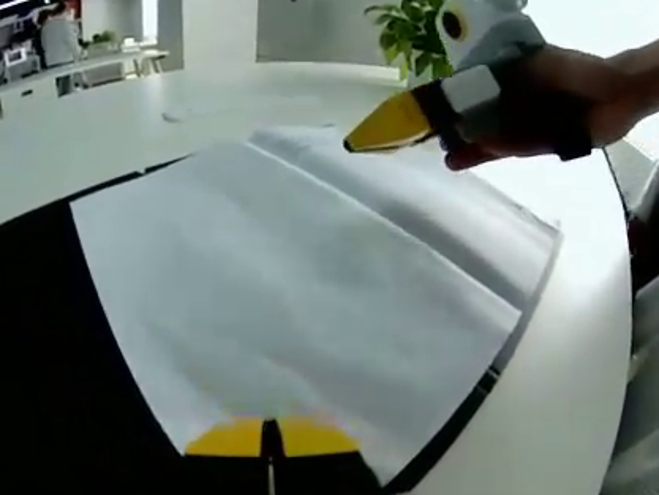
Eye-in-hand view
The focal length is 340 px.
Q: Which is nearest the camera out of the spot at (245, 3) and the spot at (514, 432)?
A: It's the spot at (514, 432).
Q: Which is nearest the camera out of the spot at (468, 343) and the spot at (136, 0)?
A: It's the spot at (468, 343).
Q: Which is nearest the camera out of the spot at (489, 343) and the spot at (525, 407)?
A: It's the spot at (525, 407).
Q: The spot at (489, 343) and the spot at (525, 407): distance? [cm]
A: I'd say 4.2 centimetres.
